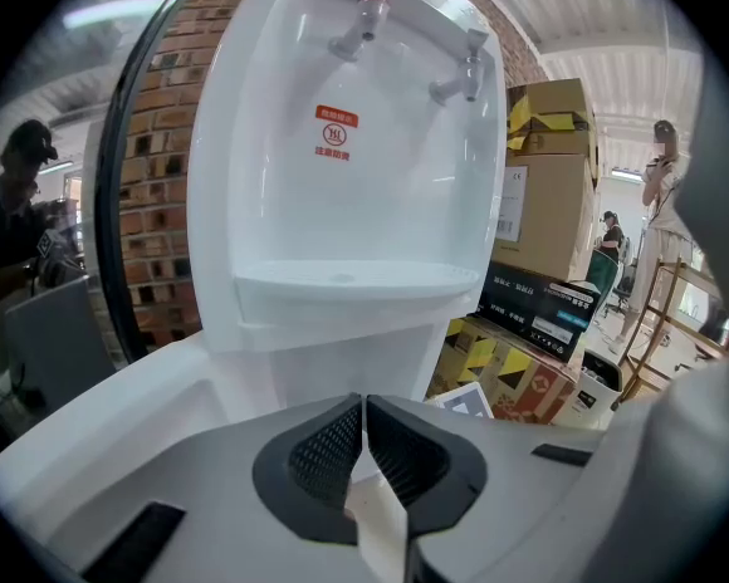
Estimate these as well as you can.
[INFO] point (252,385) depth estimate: 15.4 cm
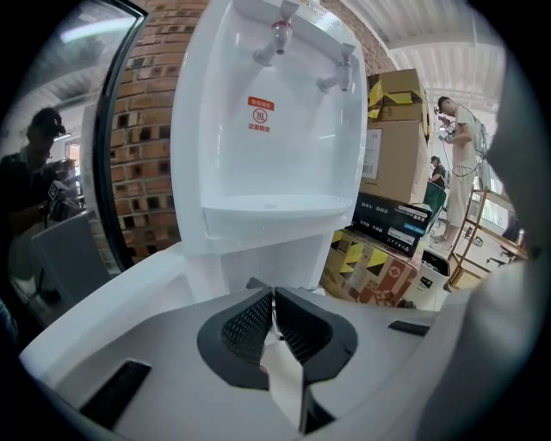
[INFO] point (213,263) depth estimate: 17.9 cm
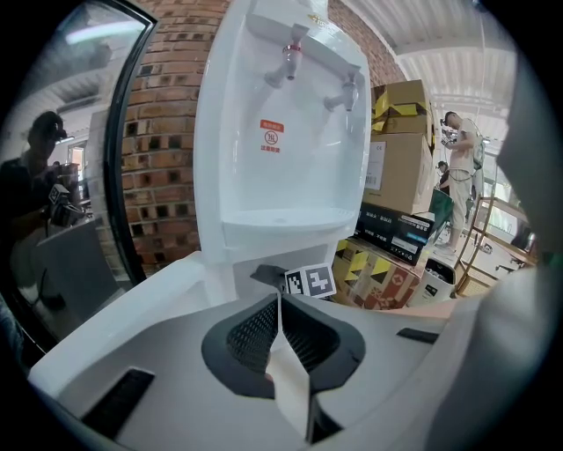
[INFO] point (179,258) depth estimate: 44.3 cm
